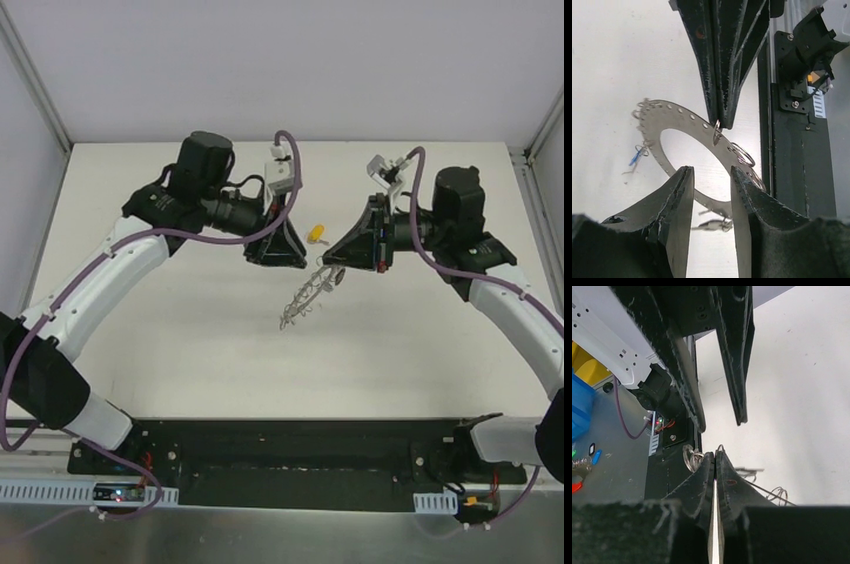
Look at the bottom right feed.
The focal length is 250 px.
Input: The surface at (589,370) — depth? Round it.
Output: I'd say 235 cm.
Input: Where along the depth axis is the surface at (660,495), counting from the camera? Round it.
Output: About 53 cm from the camera.
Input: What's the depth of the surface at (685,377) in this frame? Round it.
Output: Maybe 15 cm.
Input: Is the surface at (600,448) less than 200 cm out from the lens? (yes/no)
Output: yes
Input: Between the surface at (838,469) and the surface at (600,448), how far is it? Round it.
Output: Best guess: 64 cm.
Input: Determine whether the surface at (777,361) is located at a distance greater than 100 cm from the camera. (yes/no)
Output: no
